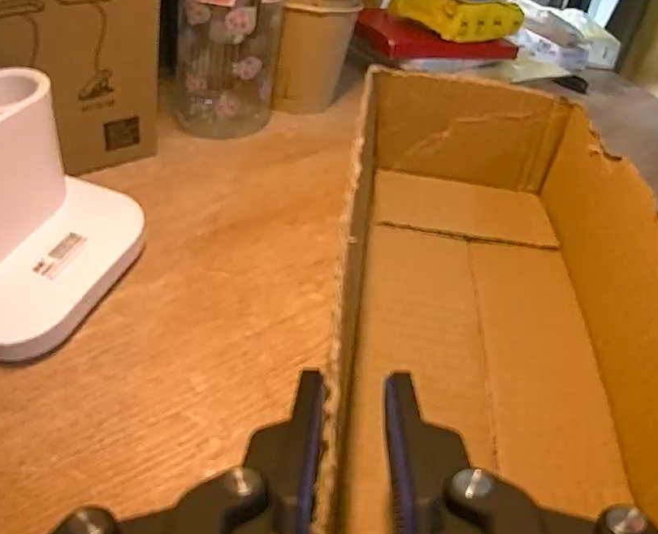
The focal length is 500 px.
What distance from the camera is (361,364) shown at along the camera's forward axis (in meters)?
0.186

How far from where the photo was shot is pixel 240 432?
0.527ft

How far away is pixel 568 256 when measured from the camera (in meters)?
0.243

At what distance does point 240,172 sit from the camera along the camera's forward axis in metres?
0.279

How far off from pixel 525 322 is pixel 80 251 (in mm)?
198

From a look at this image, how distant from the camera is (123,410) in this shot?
6.22 inches

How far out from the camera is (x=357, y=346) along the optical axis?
7.58 inches

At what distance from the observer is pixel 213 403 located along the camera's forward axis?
6.59 inches

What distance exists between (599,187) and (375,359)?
142 millimetres

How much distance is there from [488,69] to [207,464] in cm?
46.9

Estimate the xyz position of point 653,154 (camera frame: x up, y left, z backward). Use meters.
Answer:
(0.112, -0.323, -0.413)

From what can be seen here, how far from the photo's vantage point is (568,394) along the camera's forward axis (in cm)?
18.3

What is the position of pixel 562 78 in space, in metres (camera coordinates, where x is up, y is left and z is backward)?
(0.226, -0.277, -0.518)

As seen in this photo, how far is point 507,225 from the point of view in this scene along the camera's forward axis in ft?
0.865

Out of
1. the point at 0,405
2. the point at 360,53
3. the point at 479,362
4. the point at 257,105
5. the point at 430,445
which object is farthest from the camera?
the point at 360,53

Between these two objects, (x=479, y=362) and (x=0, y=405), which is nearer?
(x=0, y=405)

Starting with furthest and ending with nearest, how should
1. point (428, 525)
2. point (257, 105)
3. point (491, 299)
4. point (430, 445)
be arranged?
point (257, 105) > point (491, 299) > point (430, 445) > point (428, 525)

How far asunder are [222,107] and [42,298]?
166 mm

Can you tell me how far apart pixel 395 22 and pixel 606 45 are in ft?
1.227

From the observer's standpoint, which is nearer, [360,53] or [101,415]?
[101,415]

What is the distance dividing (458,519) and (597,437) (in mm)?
128

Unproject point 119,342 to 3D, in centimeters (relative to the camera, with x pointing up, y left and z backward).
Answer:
(-2.9, 8.0, -17.8)

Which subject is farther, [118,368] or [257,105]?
[257,105]
